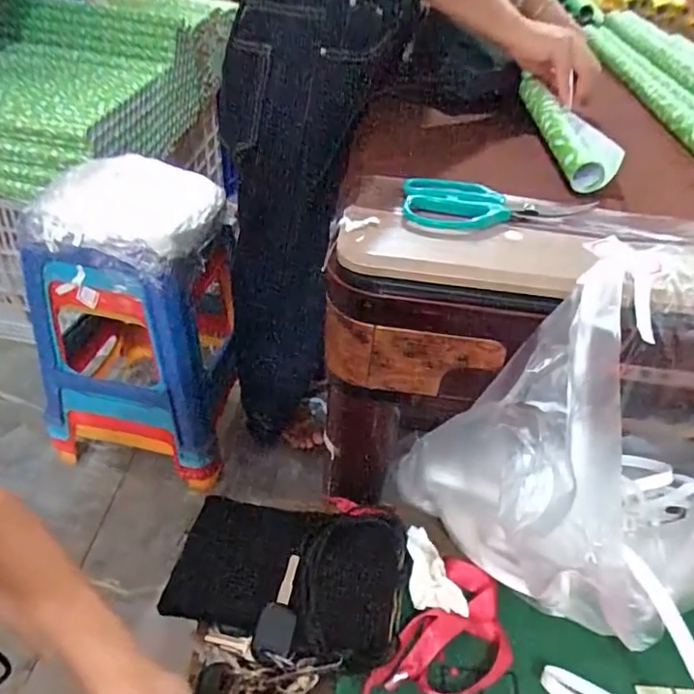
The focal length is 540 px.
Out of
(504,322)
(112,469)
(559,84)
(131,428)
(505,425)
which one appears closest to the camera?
(505,425)

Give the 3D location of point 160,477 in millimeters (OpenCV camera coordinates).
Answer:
(-384, 268, 1115)

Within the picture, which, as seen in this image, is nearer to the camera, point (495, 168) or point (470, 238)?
point (470, 238)

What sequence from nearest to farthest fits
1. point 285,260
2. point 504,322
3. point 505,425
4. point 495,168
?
1. point 505,425
2. point 504,322
3. point 495,168
4. point 285,260

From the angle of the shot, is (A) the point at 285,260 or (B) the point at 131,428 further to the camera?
(A) the point at 285,260

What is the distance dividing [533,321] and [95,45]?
1459 mm

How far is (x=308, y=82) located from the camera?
0.879 metres

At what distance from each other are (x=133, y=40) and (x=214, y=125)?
495 mm

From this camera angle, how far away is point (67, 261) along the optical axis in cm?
84.7

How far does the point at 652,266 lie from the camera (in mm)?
390

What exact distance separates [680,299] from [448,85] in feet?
1.694

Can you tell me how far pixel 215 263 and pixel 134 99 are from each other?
2.335ft

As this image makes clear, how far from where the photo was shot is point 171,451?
103.3 centimetres

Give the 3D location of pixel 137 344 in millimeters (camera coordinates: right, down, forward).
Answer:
(-495, -6, 1277)

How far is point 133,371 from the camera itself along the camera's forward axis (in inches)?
51.10

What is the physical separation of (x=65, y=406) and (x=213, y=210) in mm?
475

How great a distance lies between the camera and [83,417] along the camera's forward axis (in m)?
1.034

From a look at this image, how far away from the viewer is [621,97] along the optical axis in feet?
2.176

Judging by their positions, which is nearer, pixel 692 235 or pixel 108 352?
pixel 692 235

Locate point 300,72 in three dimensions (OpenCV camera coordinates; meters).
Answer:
(-0.075, -0.440, 0.868)

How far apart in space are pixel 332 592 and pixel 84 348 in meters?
0.706

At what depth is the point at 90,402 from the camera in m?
1.008

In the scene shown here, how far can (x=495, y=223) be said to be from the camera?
426 millimetres
